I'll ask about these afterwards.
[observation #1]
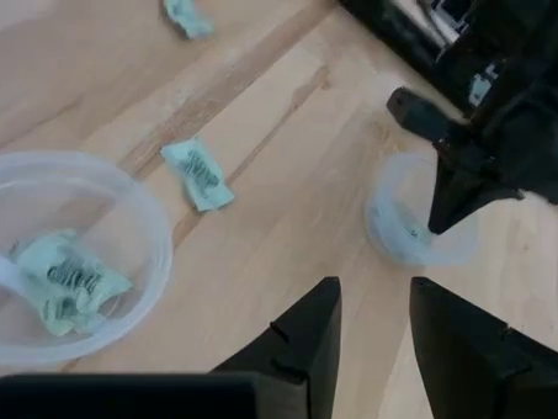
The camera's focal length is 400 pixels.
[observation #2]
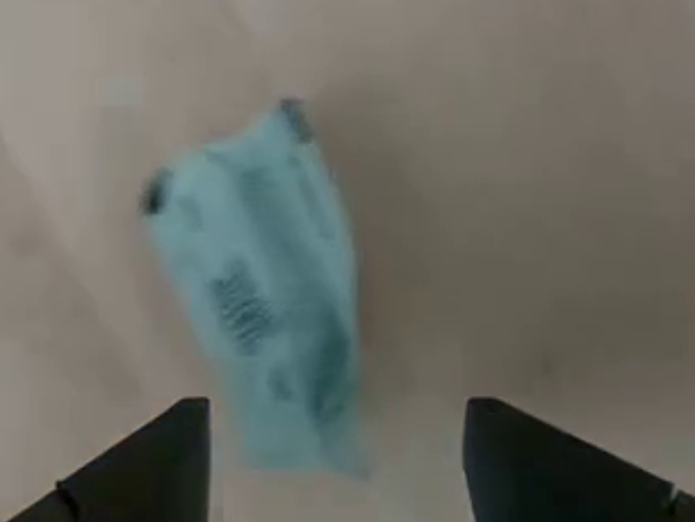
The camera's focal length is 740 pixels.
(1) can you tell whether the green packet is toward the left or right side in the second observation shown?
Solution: Left.
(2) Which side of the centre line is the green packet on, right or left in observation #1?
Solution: Left.
